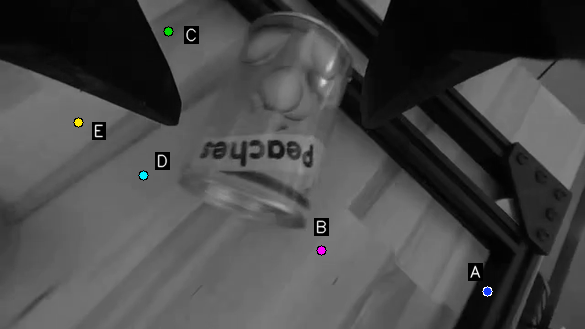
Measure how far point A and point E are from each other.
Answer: 26.3 cm
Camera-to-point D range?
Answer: 16.4 cm
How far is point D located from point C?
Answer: 9.7 cm
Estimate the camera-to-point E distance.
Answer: 16.3 cm
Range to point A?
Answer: 18.3 cm
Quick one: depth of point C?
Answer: 19.2 cm
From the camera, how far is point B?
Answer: 17.6 cm
